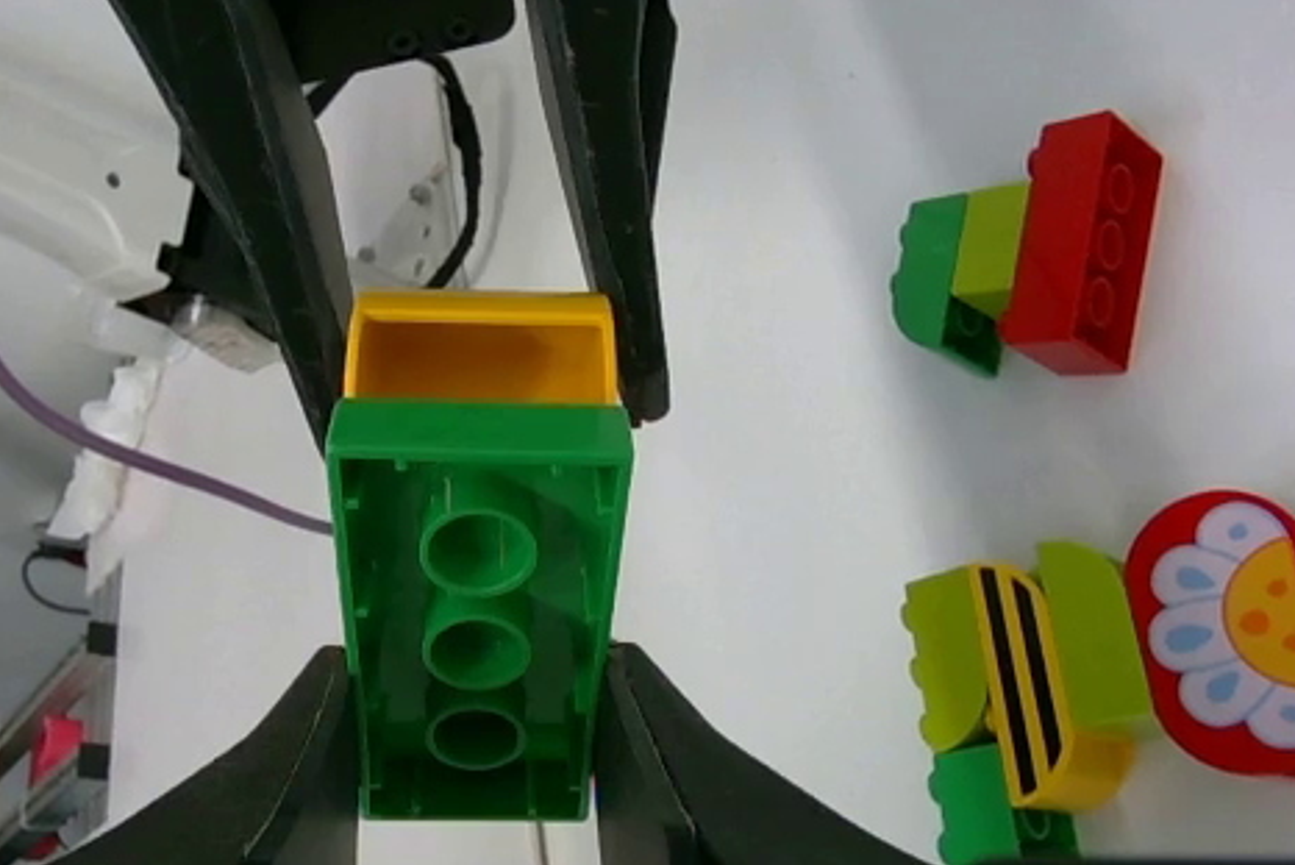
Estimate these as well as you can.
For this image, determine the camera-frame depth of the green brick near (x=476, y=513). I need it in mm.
Somewhere near 116 millimetres.
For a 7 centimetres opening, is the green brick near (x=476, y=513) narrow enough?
yes
